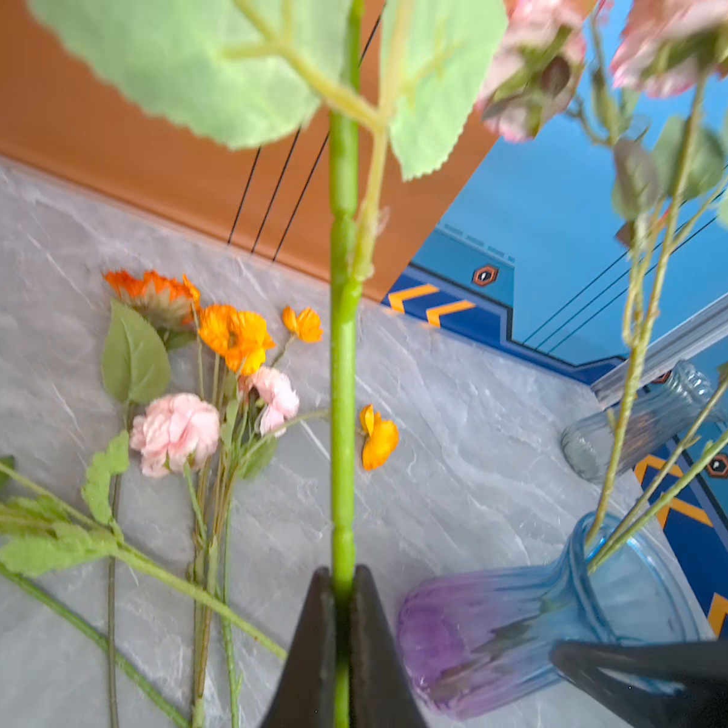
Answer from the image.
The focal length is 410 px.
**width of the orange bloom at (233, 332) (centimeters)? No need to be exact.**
8

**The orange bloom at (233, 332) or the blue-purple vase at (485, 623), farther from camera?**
orange bloom

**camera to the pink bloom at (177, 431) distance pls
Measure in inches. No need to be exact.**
14

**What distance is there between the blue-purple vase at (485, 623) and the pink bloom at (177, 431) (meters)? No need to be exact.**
0.29

